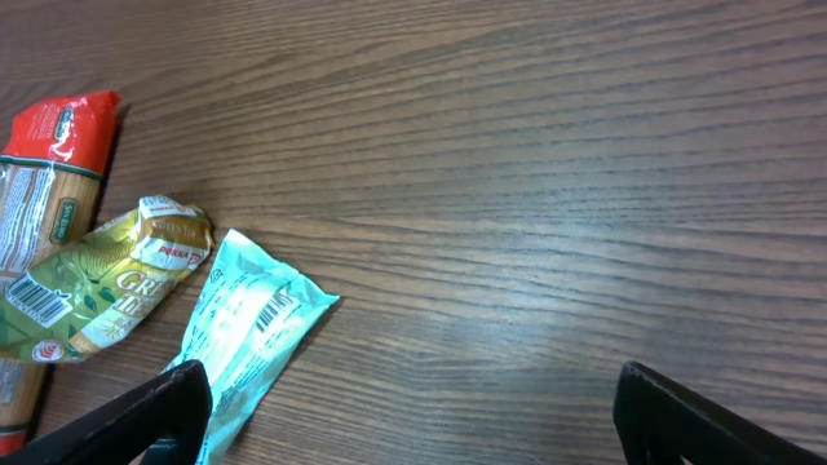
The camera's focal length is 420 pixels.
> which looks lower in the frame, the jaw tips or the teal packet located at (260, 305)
The jaw tips are lower in the frame.
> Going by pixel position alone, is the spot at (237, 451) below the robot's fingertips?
Yes.
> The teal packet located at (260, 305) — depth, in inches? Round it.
Seen from the camera, the teal packet located at (260, 305) lies at a depth of 9 inches.
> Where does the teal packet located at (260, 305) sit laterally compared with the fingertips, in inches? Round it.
The side offset from the fingertips to the teal packet located at (260, 305) works out to 3 inches left.
